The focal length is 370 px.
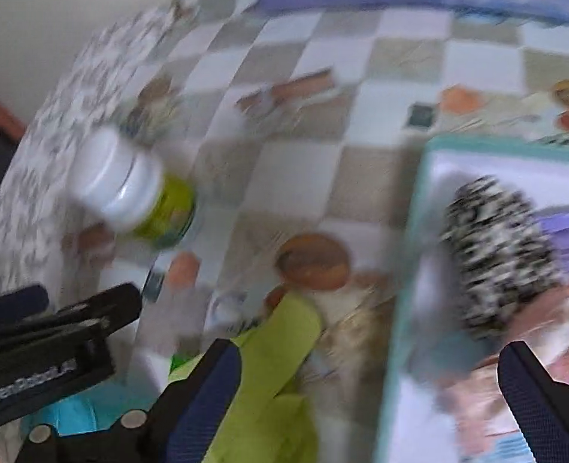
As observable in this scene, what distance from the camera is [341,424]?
0.632ft

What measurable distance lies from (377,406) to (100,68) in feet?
1.960

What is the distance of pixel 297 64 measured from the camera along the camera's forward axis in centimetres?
32.0

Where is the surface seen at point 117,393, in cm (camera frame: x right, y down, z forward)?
(-11.9, 10.6, 21.5)

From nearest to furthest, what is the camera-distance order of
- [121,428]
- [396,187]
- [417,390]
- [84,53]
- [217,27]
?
[121,428]
[417,390]
[396,187]
[217,27]
[84,53]

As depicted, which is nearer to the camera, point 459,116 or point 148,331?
point 459,116

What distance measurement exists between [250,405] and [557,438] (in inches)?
6.56

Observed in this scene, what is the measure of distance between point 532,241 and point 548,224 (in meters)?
0.037

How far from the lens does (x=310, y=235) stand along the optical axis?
246mm

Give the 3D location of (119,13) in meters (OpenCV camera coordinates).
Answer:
(-0.339, -0.405, 0.564)

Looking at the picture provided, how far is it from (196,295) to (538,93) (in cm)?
30.2

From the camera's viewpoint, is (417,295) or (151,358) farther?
(151,358)

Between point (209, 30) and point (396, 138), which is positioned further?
point (209, 30)

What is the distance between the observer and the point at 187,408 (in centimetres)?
7.9

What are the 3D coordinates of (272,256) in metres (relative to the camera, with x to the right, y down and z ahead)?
(-0.008, 0.017, 0.251)

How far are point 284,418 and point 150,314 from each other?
14.3 centimetres

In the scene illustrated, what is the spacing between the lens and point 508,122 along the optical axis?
21.9cm

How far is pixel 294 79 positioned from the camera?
0.312m

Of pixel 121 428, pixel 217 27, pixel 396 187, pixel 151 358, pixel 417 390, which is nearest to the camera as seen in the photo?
pixel 121 428

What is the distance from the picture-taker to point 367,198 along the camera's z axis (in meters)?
0.240

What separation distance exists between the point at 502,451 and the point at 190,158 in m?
0.322

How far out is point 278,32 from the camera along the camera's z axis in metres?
0.355

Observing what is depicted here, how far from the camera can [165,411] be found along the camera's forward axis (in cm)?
7.8
